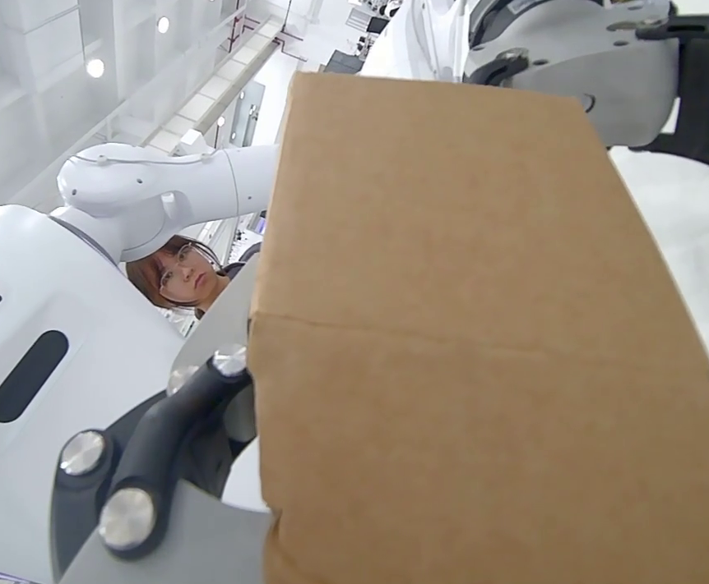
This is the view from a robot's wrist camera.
What's the distance to the point at x=502, y=313 from the camera position?
1. 0.198 m 2. 0.333 m 3. 0.070 m 4. 0.118 m
3. 0.070 m
Which of the two, the point at x=532, y=148 or the cardboard at pixel x=480, y=341, is further from the camera?
1. the point at x=532, y=148 2. the cardboard at pixel x=480, y=341
1. the point at x=532, y=148
The point at x=209, y=59 or the point at x=689, y=57: which one is farther away from the camera?
1. the point at x=689, y=57 2. the point at x=209, y=59
2. the point at x=209, y=59
How far does the camera sit from the point at x=490, y=154?
1. 0.429 m 2. 0.201 m 3. 0.916 m 4. 0.094 m
4. 0.094 m
Tell me which of the point at x=271, y=25 and the point at x=400, y=104 is more distant from the lens.
1. the point at x=400, y=104 2. the point at x=271, y=25
2. the point at x=271, y=25
What's the length of the vector from the cardboard at pixel x=480, y=341 to the point at x=689, y=57?
1. 0.134 m 2. 0.068 m
1. 0.134 m
